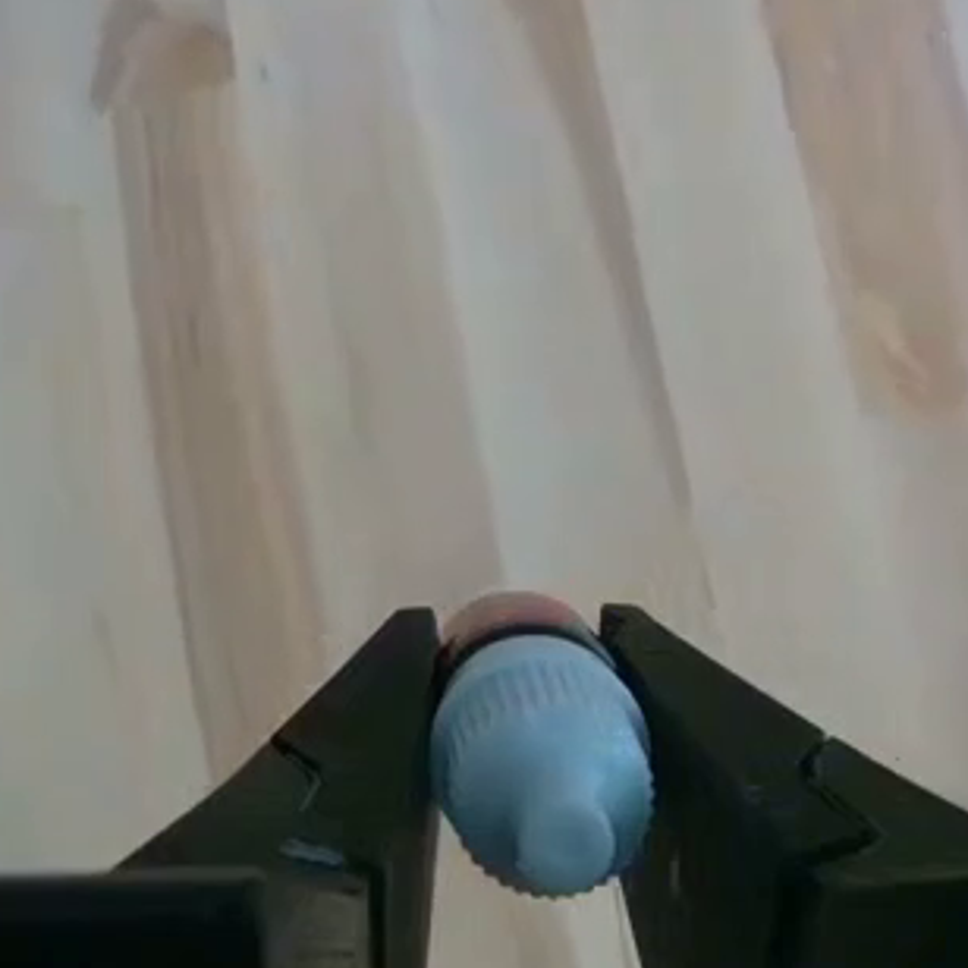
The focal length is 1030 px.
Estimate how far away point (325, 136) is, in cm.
25.9
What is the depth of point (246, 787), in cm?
6.8
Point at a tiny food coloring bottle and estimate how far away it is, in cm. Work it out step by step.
Position in the image: (535, 755)
Edges: (432, 744), (649, 744)
Span in pixels = 649 − 432 = 217 px
Actual span ≈ 1.6 cm
Distance from the camera = focal length × actual span / span in pixels = 1030 × 1.6 / 217 = 7.6 cm
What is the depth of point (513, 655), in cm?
8.2
